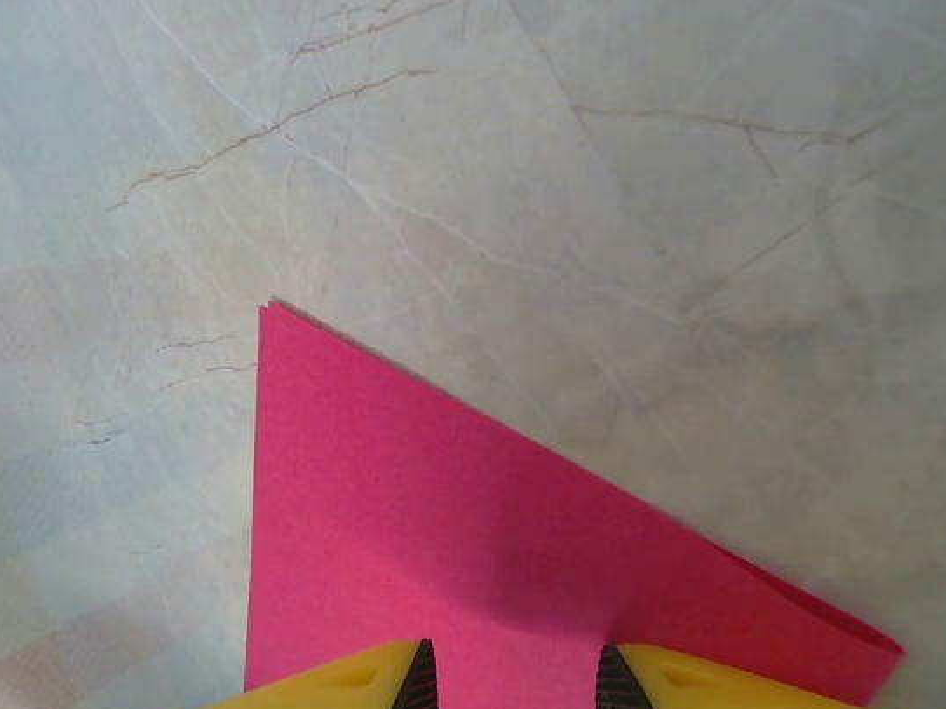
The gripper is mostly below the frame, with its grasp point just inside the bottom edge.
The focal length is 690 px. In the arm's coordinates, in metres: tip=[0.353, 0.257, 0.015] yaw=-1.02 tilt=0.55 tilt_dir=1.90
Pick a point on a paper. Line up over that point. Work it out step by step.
Paper: pixel (412, 518)
Where the gripper would land: (542, 650)
Gap right in the image ≈ -0.022 m
Gap up in the image ≈ 0.016 m
Image right, in the arm's axes = (cos(yaw), sin(yaw)) = (cos(-1.02), sin(-1.02)) = (0.523, -0.852)
Image up, in the arm's axes = (-sin(yaw), cos(yaw)) = (0.852, 0.523)
Move = gap right × image right + gap up × image up = -0.022 × (0.523, -0.852) + 0.016 × (0.852, 0.523) = (0.002, 0.027) m
New position = tip + move = (0.353, 0.257) + (0.002, 0.027) = (0.355, 0.284) m
Distance to move = √(0.002² + 0.027²) = 0.027 m
Lined up already (within 0.02 m)? 0.027 ≥ 0.02, so no
